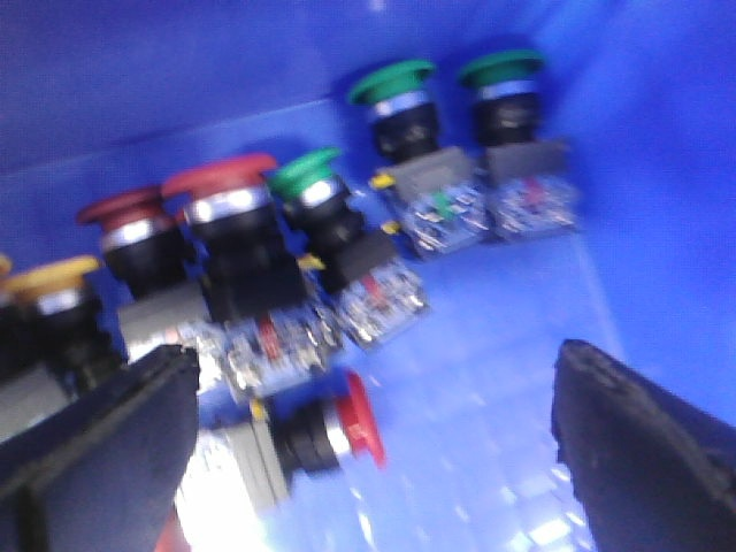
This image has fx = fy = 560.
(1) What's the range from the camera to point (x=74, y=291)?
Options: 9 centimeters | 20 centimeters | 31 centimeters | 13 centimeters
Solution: 20 centimeters
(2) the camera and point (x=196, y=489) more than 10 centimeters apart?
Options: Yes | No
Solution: Yes
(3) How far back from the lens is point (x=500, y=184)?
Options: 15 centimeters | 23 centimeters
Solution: 23 centimeters
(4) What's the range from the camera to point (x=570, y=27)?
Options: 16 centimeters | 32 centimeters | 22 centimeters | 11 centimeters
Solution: 22 centimeters
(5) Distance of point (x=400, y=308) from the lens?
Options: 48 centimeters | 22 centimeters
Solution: 22 centimeters
